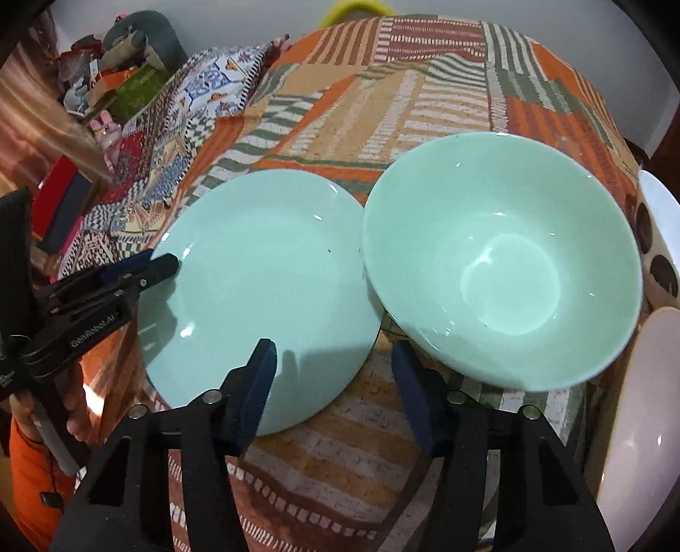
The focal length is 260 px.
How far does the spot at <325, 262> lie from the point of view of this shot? About 159 mm.
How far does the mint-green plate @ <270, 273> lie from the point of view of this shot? About 166 mm.
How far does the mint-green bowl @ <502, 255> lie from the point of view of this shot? About 135 mm.
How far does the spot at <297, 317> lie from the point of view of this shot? About 150 mm.
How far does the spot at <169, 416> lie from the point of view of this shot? About 64 mm.
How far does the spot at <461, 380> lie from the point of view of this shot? About 109 mm.
